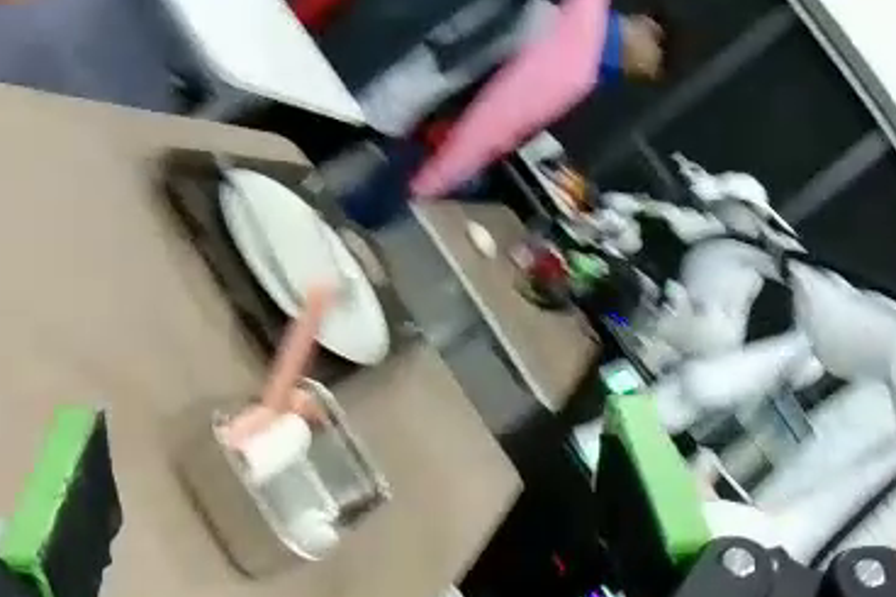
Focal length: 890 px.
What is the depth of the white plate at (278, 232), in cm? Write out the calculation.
Actual size ≈ 26.7 cm
Edge pixels: (224, 180), (386, 355)
Size in the image = √((386 - 224)² + (355 - 180)²) = 238 px
Depth = focal length × actual size / size in the image = 890 × 26.7 / 238 = 99.8 cm
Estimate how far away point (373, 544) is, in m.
0.745
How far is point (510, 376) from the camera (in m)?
2.028
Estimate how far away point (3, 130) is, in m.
0.696
